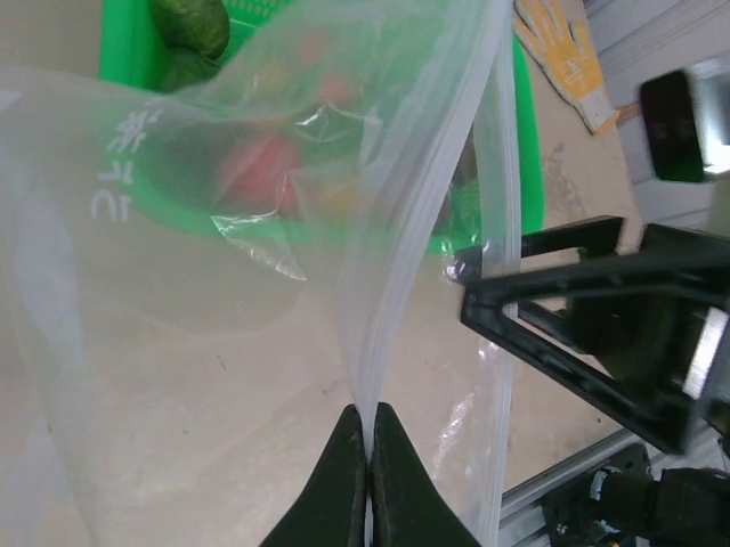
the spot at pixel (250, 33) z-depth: 16 in
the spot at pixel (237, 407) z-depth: 14 in
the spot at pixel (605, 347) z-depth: 7 in
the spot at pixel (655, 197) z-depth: 29 in
